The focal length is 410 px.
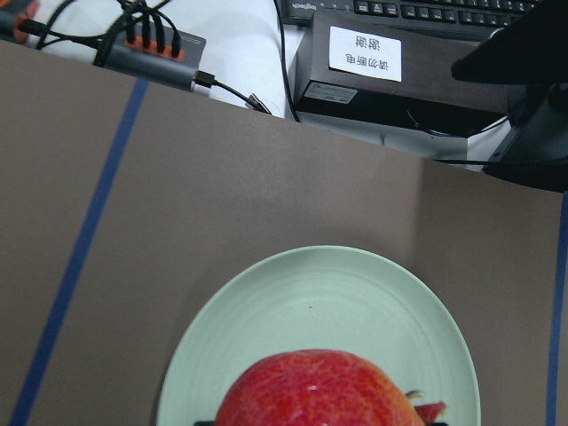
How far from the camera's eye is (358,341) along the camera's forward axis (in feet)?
1.046

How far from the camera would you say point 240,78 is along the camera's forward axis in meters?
0.457

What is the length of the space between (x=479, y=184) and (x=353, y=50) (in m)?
0.186

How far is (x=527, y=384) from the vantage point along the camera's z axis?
350mm

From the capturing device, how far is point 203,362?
0.281 m

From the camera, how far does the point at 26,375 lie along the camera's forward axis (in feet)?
0.880

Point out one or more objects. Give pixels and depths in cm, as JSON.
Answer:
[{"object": "black box", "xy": [382, 62], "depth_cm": 43.2}, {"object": "pomegranate", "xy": [319, 390], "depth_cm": 15.3}]

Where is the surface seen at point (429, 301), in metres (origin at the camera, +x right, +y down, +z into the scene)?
(0.113, 0.070, 0.320)

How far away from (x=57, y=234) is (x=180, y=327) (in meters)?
0.110

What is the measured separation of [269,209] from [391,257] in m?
0.112

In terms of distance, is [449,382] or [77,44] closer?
[449,382]

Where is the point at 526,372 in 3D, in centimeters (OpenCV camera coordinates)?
(20.9, 13.9, 35.2)

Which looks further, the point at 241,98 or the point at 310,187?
the point at 241,98

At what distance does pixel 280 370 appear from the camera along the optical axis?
163mm

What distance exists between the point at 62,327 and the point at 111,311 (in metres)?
0.032

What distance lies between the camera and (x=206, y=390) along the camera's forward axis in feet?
0.919

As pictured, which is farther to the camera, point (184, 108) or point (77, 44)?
point (77, 44)

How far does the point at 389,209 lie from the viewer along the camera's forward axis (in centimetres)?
35.5
